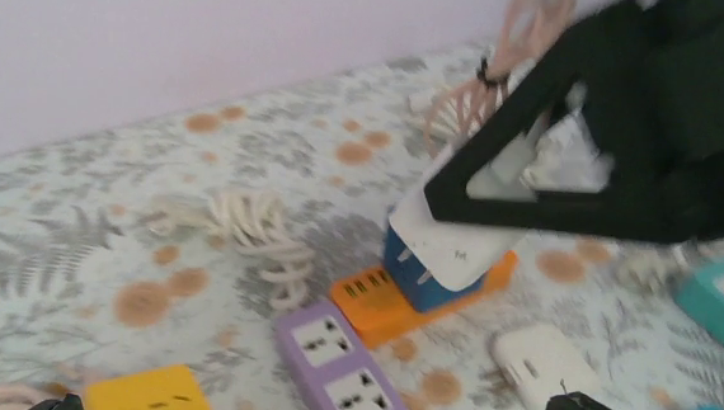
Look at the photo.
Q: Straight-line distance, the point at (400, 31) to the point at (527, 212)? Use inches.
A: 24.7
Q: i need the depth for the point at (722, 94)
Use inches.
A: 5.1
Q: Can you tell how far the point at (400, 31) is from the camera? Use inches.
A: 29.7
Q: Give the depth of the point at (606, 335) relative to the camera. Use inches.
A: 17.9
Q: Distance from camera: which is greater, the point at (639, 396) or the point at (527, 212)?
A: point at (639, 396)
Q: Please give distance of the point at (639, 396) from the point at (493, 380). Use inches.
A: 4.1
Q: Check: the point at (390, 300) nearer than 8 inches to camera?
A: no
